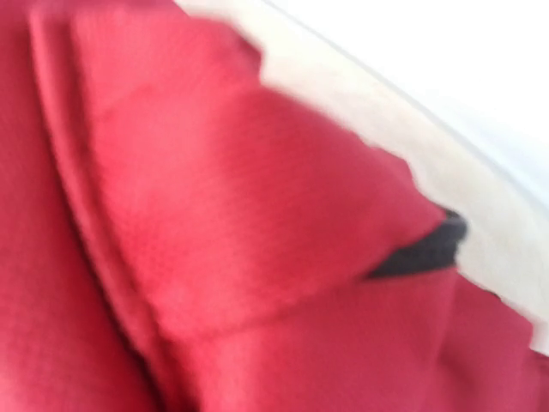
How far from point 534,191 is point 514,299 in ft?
0.526

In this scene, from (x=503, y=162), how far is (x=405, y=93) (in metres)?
0.154

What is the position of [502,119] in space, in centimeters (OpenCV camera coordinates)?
(27.3, -10.2, 47.4)

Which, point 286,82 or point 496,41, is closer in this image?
point 496,41

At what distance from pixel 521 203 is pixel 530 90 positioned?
0.125 metres

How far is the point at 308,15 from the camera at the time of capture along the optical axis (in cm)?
65.1

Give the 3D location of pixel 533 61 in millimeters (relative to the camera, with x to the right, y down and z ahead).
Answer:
(277, -152, 406)

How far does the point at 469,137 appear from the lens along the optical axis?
511 millimetres

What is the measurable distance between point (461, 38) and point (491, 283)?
11.02 inches

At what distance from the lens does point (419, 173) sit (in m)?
0.461

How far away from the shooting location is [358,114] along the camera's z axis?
512 millimetres

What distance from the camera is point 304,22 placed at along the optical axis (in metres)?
0.641

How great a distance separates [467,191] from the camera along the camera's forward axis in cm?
45.0

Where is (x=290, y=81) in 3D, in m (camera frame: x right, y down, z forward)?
(0.025, -0.157, 0.543)

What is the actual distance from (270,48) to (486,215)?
35.7cm

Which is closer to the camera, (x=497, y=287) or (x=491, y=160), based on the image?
(x=497, y=287)

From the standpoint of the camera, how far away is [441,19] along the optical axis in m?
0.472

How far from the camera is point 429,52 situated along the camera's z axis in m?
0.512

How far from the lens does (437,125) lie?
1.681 ft

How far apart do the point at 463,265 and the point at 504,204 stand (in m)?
0.103
